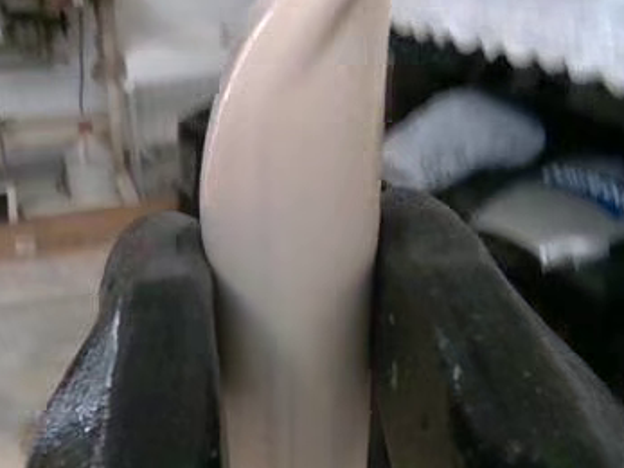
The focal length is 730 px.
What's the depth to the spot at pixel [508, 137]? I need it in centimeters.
116.3 centimeters, roughly.

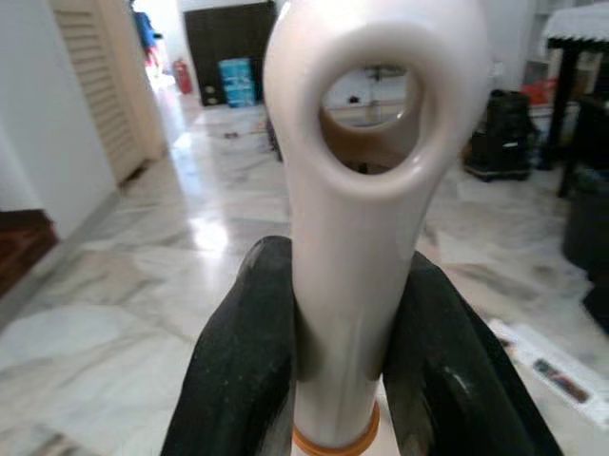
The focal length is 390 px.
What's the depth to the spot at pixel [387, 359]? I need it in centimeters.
8.1 centimeters, roughly.

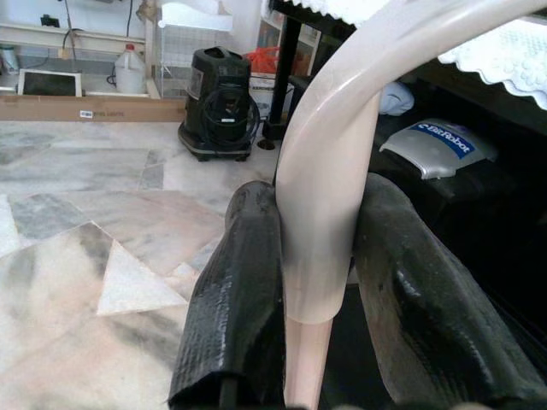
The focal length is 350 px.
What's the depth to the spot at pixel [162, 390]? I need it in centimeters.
73.6 centimeters, roughly.

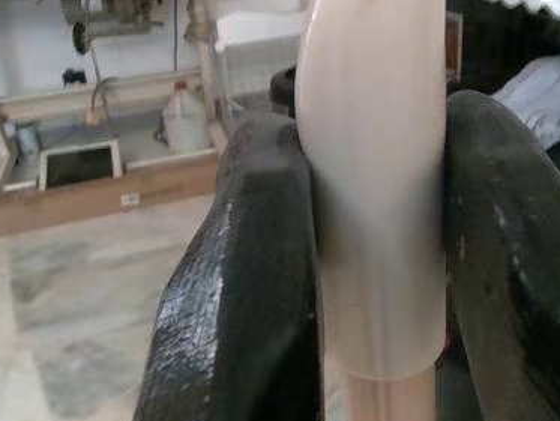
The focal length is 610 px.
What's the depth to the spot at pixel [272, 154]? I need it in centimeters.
8.1 centimeters, roughly.

